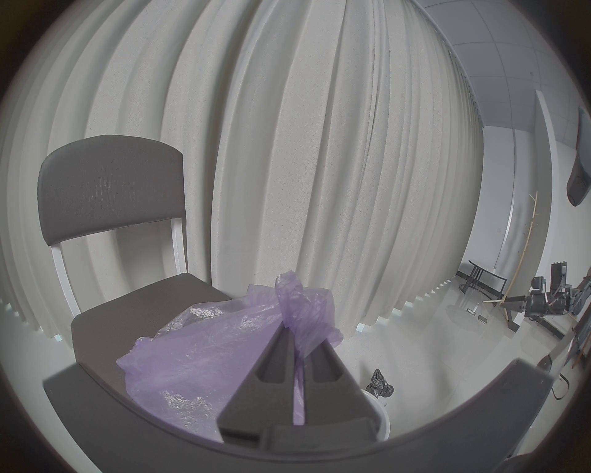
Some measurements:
Ranking pixel (153, 208) and pixel (279, 261) by depth, the farther comes out as pixel (279, 261).
Ranking pixel (418, 212) and pixel (338, 128) by depth, the farther comes out as pixel (418, 212).
Ranking pixel (185, 256) and pixel (358, 372) by depth, the farther comes out as pixel (358, 372).
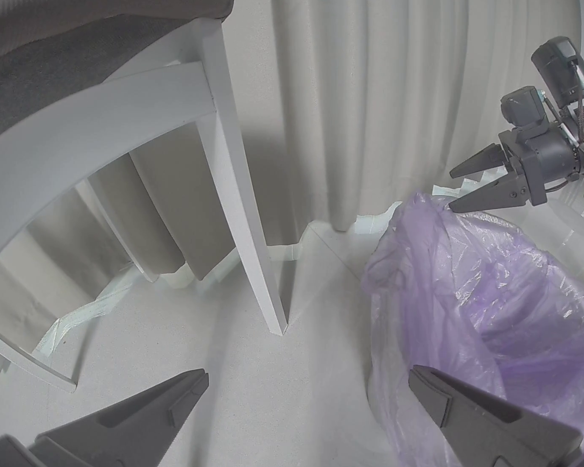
Ranking pixel (281, 396) and pixel (484, 124) by depth, the farther comes out as pixel (484, 124).
Ranking pixel (184, 188) and pixel (449, 123) by depth, the farther comes out as pixel (449, 123).
Ranking pixel (252, 119) and pixel (331, 396) by depth, the farther comes out as pixel (252, 119).
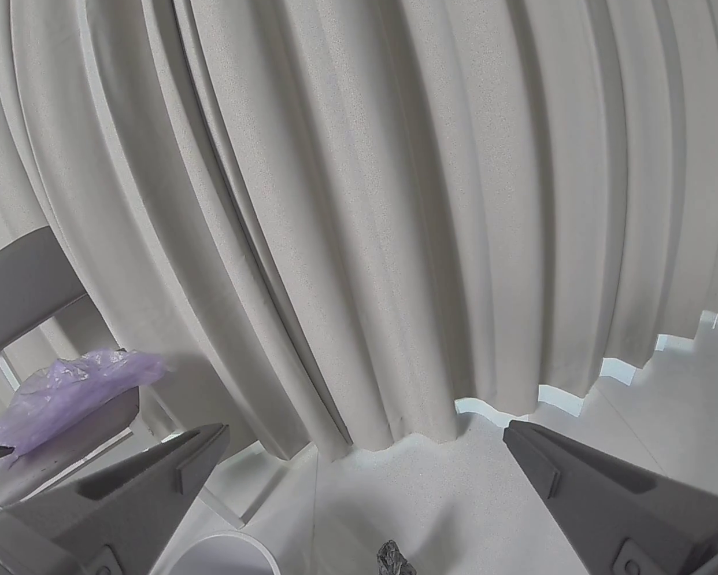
Ranking pixel (230, 532) and pixel (90, 284) by depth, the farther comes out as pixel (90, 284).
Ranking pixel (258, 346) and pixel (461, 200) by depth, the farther comes out as pixel (258, 346).
